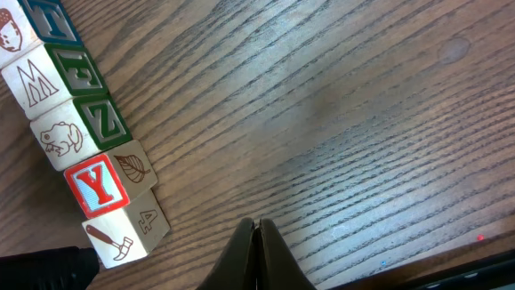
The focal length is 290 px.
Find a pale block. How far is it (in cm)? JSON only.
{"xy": [110, 178], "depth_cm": 14.9}
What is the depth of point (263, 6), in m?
0.149
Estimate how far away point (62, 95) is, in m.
0.144
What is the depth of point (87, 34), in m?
0.168
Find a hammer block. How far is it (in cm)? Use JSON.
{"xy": [126, 232], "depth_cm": 15.4}
